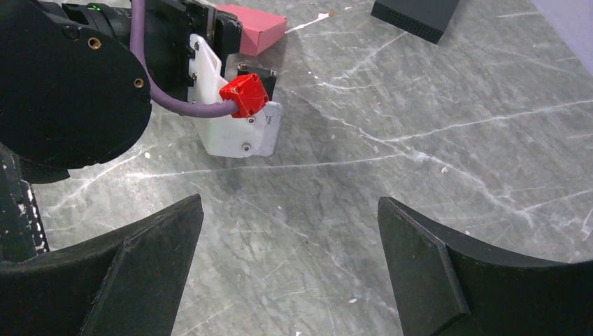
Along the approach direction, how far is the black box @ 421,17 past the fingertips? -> 32.3cm
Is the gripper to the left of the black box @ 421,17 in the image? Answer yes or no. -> yes
